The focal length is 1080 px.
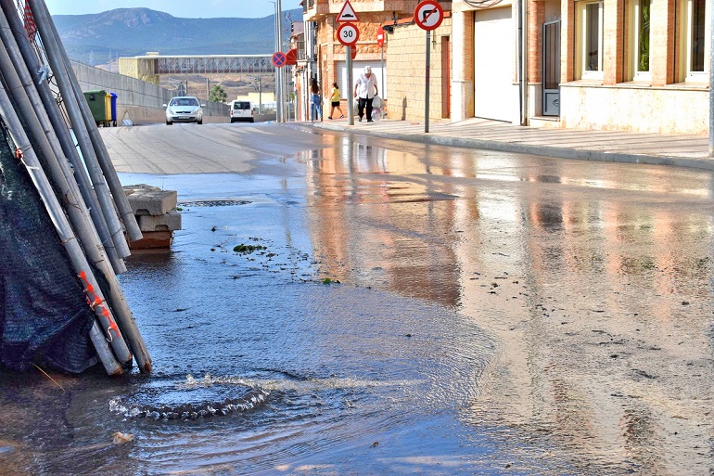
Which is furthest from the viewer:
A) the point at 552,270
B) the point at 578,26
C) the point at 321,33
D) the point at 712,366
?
the point at 321,33

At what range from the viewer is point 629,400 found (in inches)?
186

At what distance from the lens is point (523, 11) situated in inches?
1080

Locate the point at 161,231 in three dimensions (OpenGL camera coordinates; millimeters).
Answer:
(-1667, 55, -9195)

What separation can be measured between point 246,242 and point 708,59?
47.7 feet

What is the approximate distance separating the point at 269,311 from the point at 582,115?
65.9ft

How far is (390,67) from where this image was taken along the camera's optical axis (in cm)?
4062

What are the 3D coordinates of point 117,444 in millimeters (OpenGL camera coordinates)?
(-949, -819, -4262)

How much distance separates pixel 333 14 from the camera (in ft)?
182

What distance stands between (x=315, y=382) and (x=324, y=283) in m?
2.54

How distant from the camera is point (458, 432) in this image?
171 inches

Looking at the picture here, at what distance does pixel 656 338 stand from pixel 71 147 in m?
3.25

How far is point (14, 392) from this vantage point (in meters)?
4.95

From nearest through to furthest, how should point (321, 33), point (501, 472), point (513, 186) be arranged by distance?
1. point (501, 472)
2. point (513, 186)
3. point (321, 33)

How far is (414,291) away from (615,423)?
2989mm

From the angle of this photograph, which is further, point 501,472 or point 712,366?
point 712,366

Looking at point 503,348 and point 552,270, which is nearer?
point 503,348

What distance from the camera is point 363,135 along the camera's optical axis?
2852cm

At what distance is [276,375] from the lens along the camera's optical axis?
5234mm

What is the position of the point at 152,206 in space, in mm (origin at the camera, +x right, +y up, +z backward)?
(-1729, 267, -9102)

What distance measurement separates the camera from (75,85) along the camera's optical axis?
5777 mm

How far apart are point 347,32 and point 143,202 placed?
22.3 meters

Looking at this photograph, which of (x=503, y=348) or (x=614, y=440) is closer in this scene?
(x=614, y=440)
